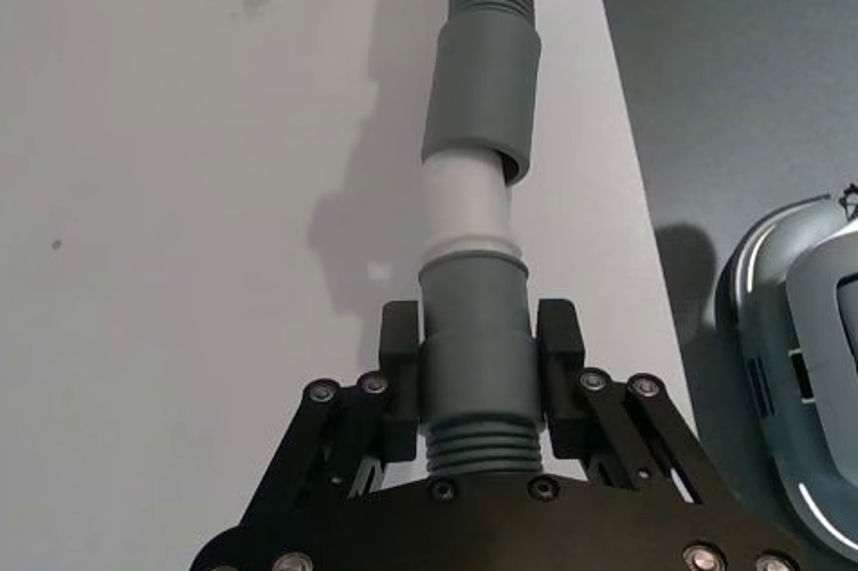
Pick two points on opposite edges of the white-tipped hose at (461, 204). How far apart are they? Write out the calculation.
Real size ≈ 2.2 cm
Edge pixels: (425, 207), (509, 201)
Apparent size = √((509 - 425)² + (207 - 201)²) = 84 px
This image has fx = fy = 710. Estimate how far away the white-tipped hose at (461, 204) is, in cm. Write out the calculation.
Distance from the camera = focal length × real size / apparent size = 710 × 2.2 / 84 = 18.6 cm
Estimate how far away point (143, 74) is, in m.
0.364
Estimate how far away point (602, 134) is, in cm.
34.2
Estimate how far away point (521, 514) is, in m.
0.122
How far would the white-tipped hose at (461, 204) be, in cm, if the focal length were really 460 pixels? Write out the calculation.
Distance from the camera = focal length × real size / apparent size = 460 × 2.2 / 84 = 12.0 cm
